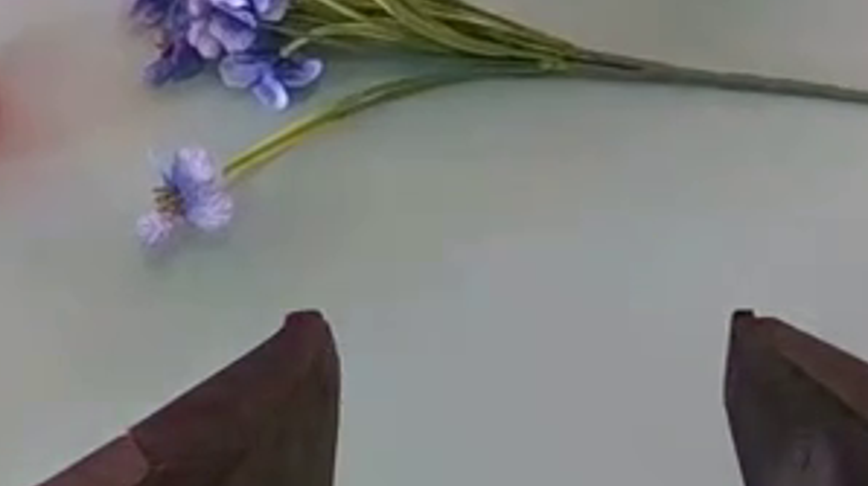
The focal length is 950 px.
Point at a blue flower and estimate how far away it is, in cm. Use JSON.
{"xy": [263, 74], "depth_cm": 35.5}
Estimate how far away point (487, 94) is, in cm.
35.3
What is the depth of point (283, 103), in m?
0.352
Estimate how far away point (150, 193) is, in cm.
33.4
